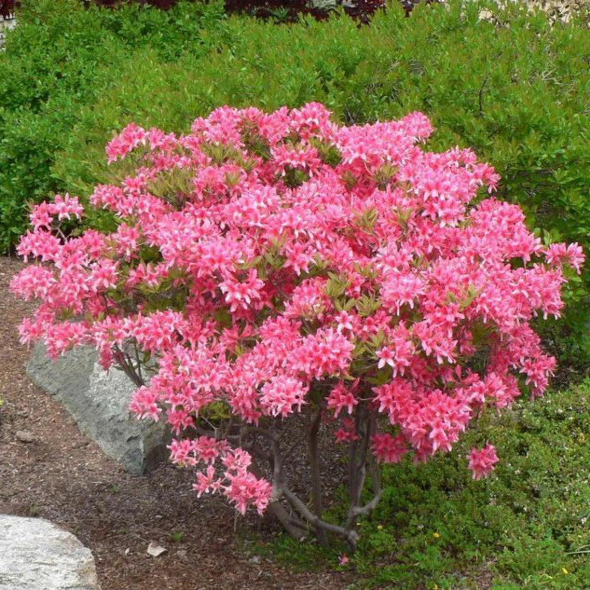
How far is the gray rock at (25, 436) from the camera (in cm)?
496.9
